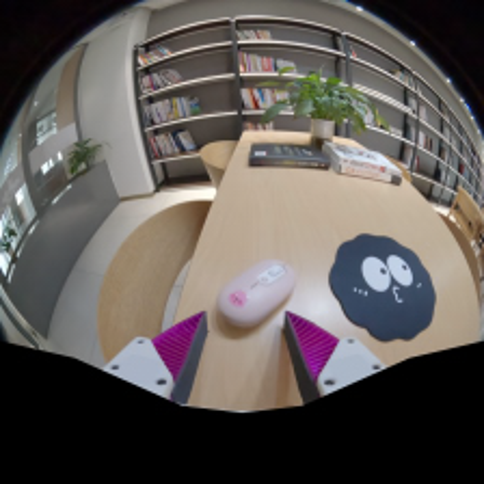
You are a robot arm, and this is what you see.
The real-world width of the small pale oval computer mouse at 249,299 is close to 5.1 cm.
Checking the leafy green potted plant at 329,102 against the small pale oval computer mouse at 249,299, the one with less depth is the small pale oval computer mouse.
